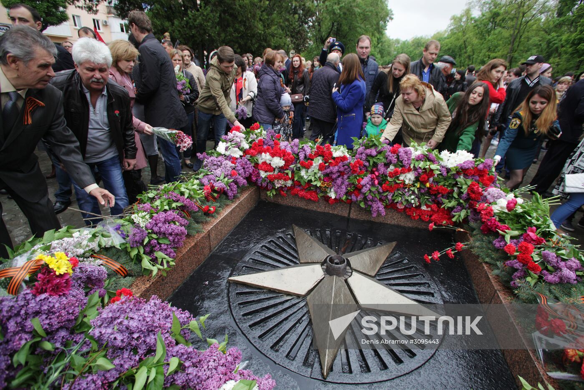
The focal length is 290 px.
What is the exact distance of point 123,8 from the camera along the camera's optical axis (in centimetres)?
1495

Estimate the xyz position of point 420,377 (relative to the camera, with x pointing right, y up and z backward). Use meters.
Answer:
(0.74, -1.06, -1.71)

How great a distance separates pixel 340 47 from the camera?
559 centimetres

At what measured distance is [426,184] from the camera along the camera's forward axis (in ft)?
9.86

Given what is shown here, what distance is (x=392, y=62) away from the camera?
4668mm

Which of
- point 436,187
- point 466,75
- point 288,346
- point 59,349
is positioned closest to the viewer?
point 59,349

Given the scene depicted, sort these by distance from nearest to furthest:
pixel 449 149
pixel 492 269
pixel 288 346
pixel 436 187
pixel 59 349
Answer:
pixel 59 349 < pixel 288 346 < pixel 492 269 < pixel 436 187 < pixel 449 149

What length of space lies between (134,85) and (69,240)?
2690 mm

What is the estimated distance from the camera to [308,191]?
3.37 meters

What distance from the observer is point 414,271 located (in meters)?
2.48

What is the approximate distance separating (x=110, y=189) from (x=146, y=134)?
833 millimetres

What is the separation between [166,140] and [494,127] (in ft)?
19.6

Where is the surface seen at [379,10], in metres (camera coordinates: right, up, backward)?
(9.15, 19.31, -30.86)

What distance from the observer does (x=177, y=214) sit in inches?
94.6

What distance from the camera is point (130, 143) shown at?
298cm

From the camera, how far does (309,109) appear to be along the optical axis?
16.4 feet

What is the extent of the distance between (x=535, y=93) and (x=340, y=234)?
129 inches

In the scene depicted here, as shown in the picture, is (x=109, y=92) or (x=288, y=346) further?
(x=109, y=92)

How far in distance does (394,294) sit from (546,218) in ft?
4.60

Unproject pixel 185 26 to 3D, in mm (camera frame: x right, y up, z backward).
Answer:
(-5287, 8372, -14672)

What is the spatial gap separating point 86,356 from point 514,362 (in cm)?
226

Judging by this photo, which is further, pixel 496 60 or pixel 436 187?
pixel 496 60

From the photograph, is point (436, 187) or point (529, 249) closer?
point (529, 249)
